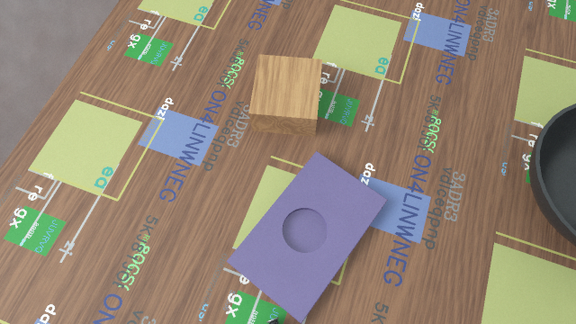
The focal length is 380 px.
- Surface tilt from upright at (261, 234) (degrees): 90°
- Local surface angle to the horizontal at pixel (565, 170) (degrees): 3°
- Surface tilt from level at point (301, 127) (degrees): 90°
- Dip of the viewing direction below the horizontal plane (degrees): 67°
